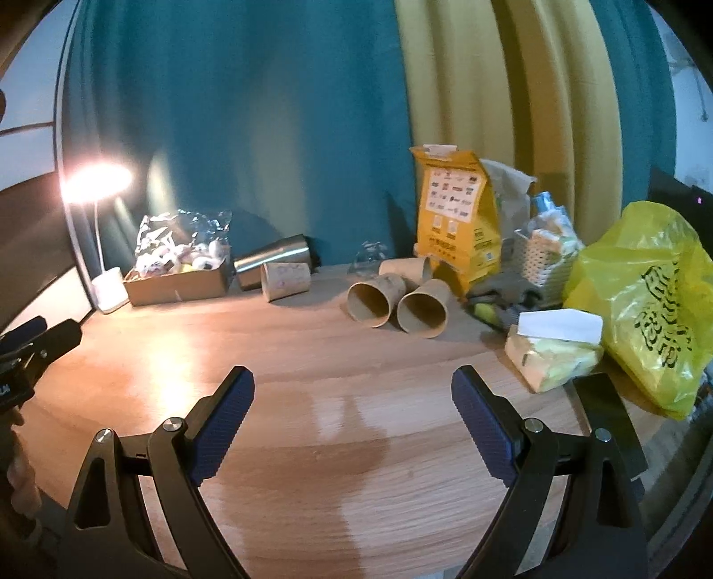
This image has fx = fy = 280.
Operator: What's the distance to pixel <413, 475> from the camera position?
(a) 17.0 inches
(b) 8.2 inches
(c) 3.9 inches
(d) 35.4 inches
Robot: (b) 8.2 inches
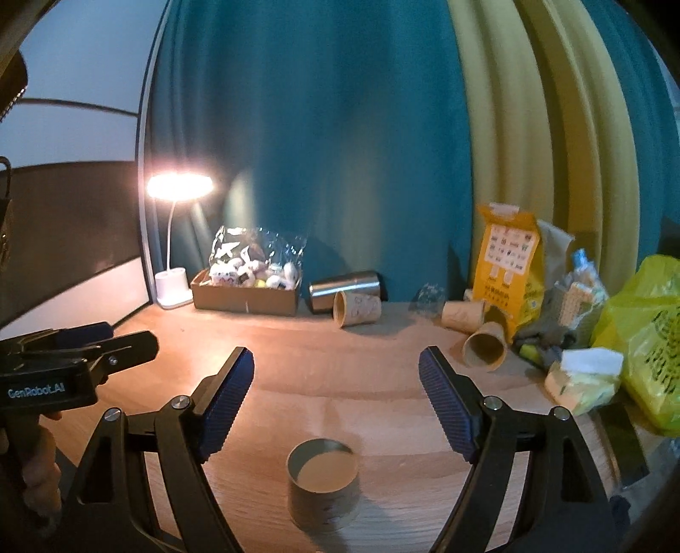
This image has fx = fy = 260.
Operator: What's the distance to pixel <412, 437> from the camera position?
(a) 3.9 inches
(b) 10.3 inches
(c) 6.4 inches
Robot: (b) 10.3 inches
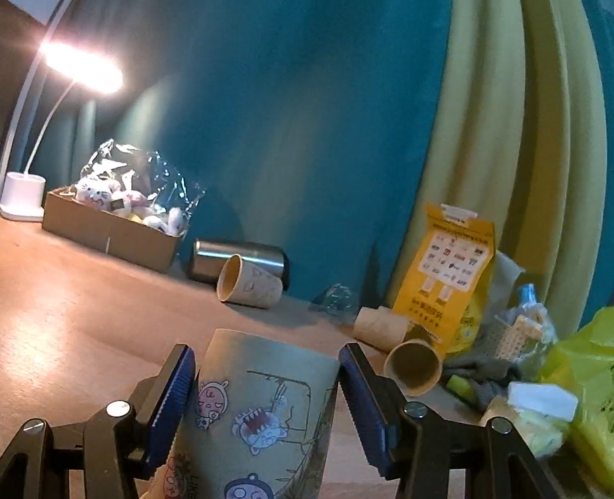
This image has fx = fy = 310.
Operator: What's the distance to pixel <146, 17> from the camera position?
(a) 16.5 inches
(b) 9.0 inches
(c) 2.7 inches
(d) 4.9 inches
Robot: (a) 16.5 inches
